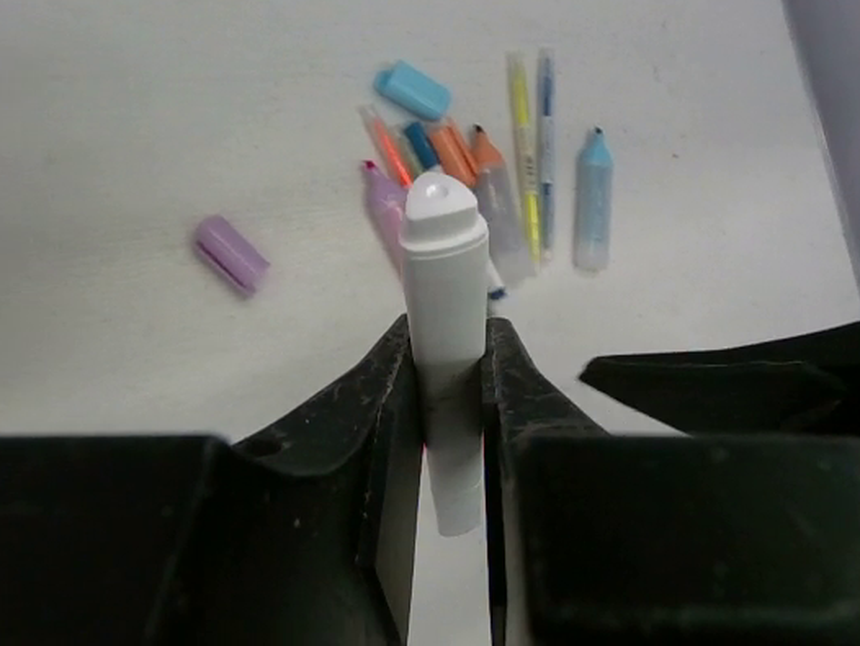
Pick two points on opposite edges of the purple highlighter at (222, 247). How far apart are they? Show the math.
True size ~ 4.2 cm
Edges: (199, 224), (259, 284)
Apparent size = sqrt((259 - 199)**2 + (284 - 224)**2) = 85 px
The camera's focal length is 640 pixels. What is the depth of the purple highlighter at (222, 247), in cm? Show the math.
Depth = focal length * true size / apparent size = 640 * 4.2 / 85 = 31.6 cm
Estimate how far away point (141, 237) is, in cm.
32.4
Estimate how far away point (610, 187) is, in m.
0.457
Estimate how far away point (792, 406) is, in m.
0.193
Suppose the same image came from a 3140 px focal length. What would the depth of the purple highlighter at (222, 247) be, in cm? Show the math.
Depth = focal length * true size / apparent size = 3140 * 4.2 / 85 = 155.2 cm
